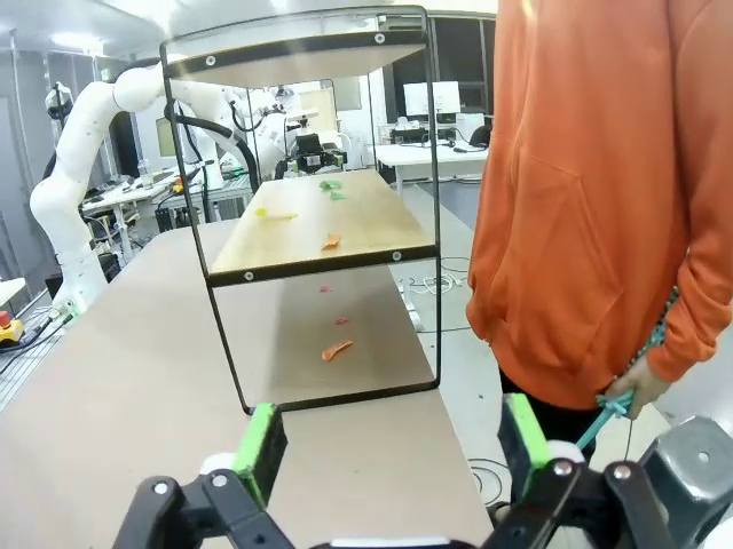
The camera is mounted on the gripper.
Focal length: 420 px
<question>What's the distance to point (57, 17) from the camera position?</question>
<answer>2142 millimeters</answer>
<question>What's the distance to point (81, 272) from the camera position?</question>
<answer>963 millimeters</answer>
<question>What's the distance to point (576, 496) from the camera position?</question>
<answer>82 millimeters</answer>
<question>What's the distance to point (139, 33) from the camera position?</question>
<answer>3106 millimeters</answer>
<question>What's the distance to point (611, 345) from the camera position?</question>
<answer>455 millimeters</answer>
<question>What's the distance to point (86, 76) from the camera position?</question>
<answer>3204 millimeters</answer>
